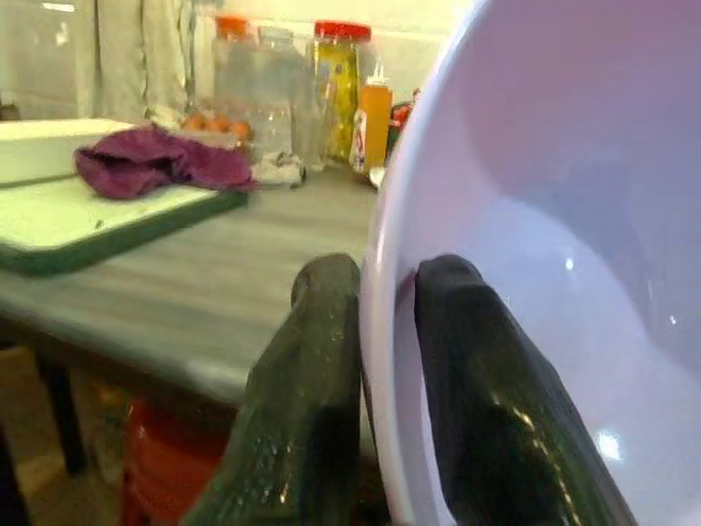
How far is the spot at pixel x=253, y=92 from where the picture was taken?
0.886 m.
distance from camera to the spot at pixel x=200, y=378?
0.268 m.
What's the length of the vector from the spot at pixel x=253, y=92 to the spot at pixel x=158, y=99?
0.257 m.
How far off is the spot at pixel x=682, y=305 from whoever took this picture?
0.123 m.
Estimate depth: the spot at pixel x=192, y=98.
0.965 m.
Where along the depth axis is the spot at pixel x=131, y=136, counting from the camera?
0.518 m.
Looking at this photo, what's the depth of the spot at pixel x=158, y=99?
0.988 m.
